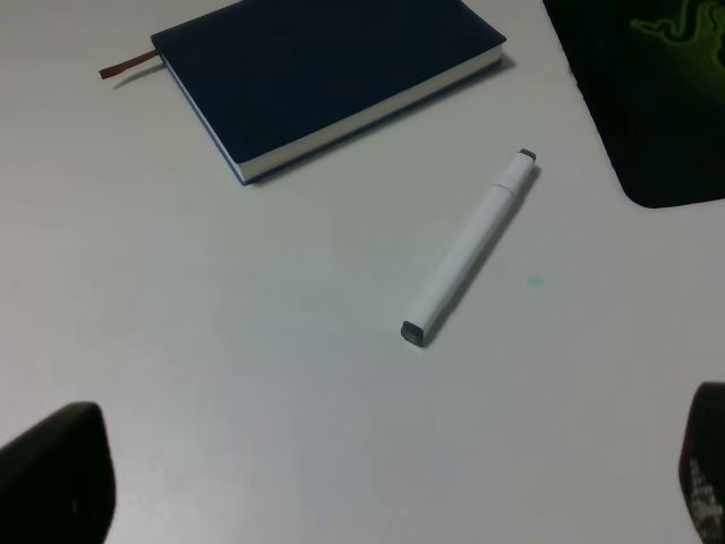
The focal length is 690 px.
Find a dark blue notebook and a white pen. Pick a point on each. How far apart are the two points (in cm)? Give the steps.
Dark blue notebook: pixel (323, 74), depth: about 48.7 cm
White pen: pixel (470, 246), depth: about 41.8 cm
Offset in the image plane: about 15.5 cm
Depth offset = 48.7 - 41.8 = 6.9 cm
Total distance = sqrt(offset in the image plane^2 + depth offset^2) = sqrt(15.5^2 + 6.9^2) = 17.0 cm
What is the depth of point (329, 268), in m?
0.42
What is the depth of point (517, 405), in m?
0.37
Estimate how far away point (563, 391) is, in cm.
37.2
